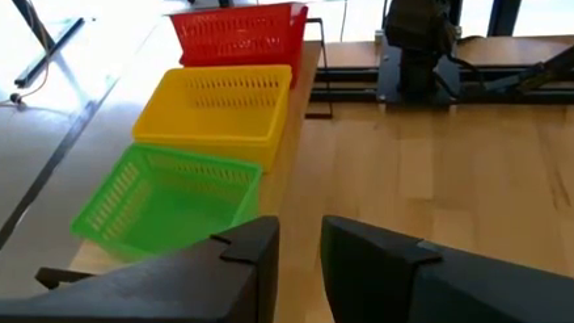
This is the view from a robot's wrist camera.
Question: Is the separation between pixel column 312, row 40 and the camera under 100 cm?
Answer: yes

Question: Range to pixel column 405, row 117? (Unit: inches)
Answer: 27.7 in

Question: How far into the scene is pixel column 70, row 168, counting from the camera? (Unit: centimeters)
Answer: 220.1 cm

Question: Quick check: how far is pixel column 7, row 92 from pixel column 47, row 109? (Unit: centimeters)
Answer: 51.3 cm

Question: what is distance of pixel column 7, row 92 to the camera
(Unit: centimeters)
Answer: 289.3 cm

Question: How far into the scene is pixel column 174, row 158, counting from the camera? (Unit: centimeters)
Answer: 42.9 cm

